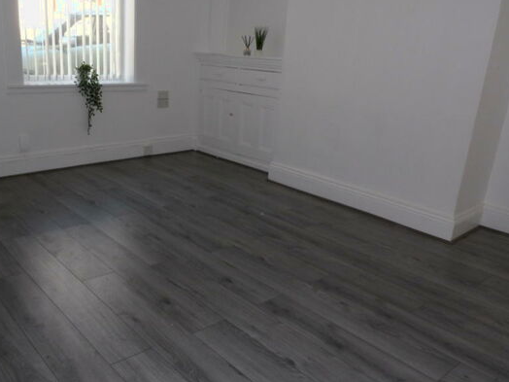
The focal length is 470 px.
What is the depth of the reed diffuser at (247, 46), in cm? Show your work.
Opposite edges: (247, 34), (247, 55)
Actual size ≈ 21.3 cm
Size in pixels = 55 − 34 = 21 px
Depth = focal length × actual size ÷ size in pixels = 470 × 21.3 ÷ 21 = 476.7 cm
